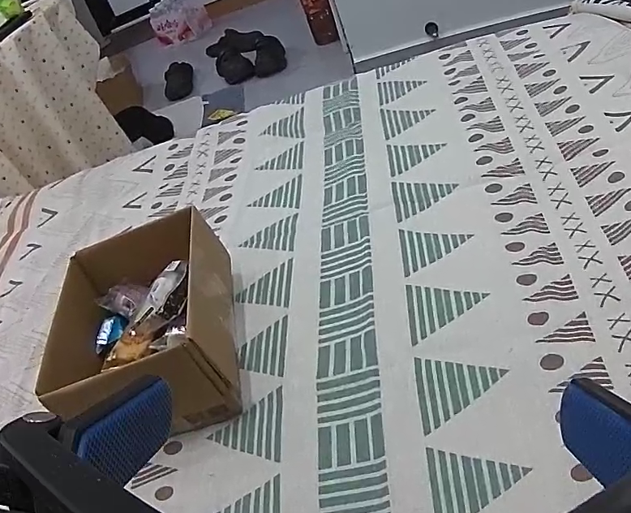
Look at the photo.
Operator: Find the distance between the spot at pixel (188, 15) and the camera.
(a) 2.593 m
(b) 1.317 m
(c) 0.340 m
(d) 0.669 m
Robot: a
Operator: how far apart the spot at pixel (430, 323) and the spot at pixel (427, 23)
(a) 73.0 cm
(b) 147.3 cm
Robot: b
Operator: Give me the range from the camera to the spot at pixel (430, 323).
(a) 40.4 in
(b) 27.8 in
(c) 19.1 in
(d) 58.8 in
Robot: c
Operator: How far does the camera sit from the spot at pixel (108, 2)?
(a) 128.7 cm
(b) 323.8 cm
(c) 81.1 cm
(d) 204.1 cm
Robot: b
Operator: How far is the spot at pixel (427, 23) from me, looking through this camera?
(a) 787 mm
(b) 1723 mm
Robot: b
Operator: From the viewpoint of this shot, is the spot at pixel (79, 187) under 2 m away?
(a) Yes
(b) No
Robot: a
